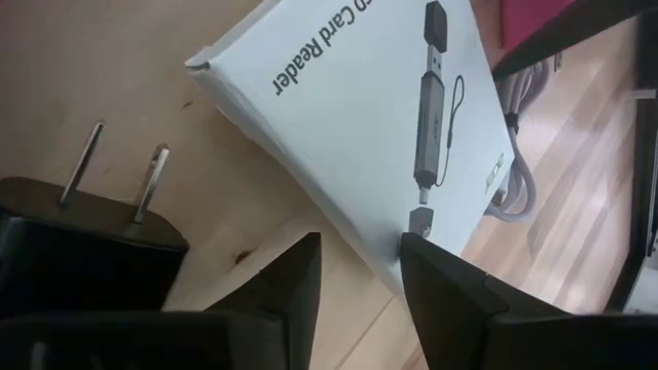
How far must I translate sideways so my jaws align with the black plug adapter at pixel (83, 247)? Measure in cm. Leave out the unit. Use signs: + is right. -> -5.1
